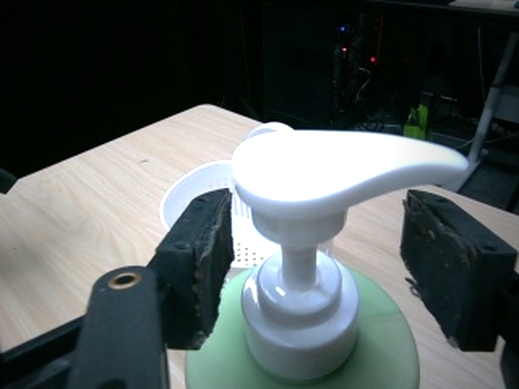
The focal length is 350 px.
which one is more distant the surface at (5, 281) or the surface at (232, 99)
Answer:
The surface at (232, 99)
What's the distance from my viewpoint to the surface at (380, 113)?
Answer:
Roughly 1.97 m
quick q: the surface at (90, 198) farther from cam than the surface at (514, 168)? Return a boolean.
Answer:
False
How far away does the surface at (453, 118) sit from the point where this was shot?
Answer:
Roughly 1.93 m
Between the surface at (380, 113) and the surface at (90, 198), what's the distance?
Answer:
Roughly 1.79 m
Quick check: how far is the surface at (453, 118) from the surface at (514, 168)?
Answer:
Roughly 0.52 m
